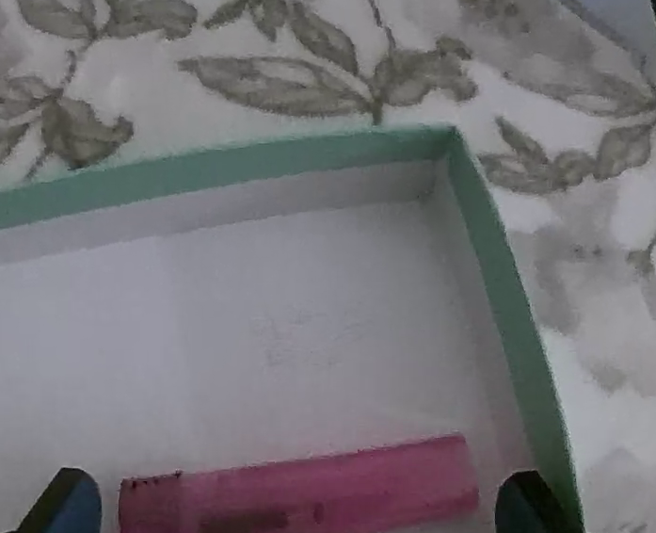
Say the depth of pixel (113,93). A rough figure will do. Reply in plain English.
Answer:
Approximately 177 mm.
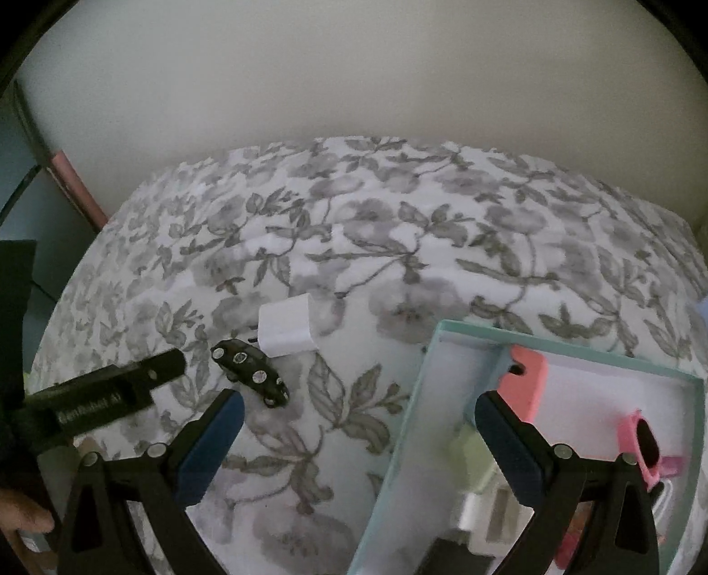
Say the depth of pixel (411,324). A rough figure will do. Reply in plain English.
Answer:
Approximately 208 mm.
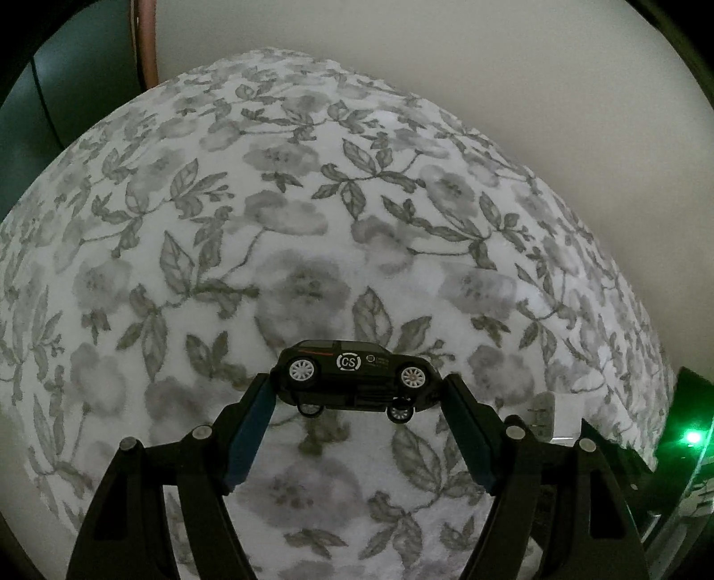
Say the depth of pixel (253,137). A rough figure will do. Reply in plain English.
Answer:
Approximately 228 mm.
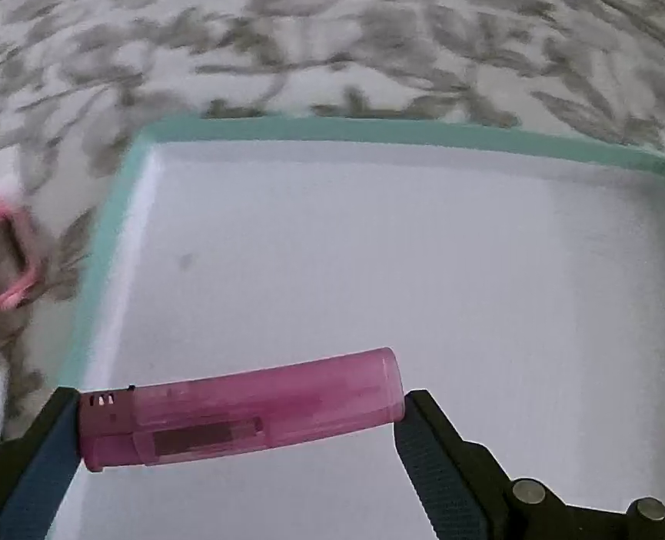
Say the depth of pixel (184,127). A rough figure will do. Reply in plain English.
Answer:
Approximately 220 mm.
